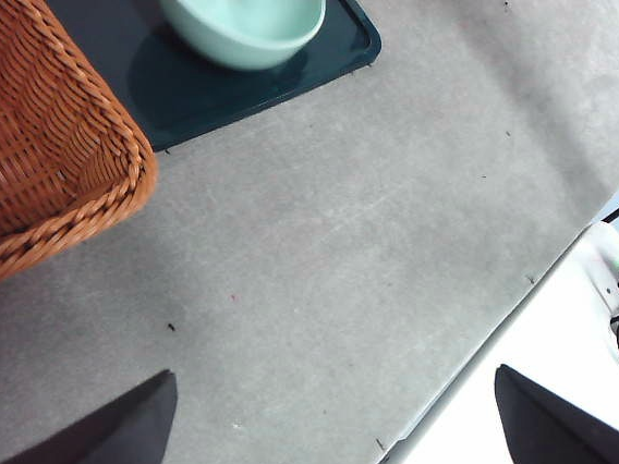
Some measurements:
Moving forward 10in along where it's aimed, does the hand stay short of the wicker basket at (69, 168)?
no
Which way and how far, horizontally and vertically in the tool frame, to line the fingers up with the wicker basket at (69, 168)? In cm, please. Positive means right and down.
[-15.8, -2.1]
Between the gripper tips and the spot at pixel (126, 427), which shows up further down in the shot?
the spot at pixel (126, 427)
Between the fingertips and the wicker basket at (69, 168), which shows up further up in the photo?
the wicker basket at (69, 168)
